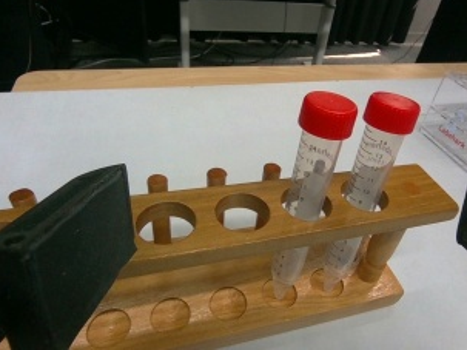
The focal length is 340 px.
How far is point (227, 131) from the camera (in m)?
0.34
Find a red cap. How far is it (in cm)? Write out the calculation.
Pixel: (327, 113)
Edge pixels: (302, 107), (353, 123)
Apparent size = sqrt((353 - 302)**2 + (123 - 107)**2) = 53 px
Real size ~ 1.9 cm
Depth = focal length * real size / apparent size = 340 * 1.9 / 53 = 12.2 cm
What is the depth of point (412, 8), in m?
2.40
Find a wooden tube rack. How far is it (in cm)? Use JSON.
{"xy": [190, 299], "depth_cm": 18.1}
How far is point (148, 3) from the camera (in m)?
1.92
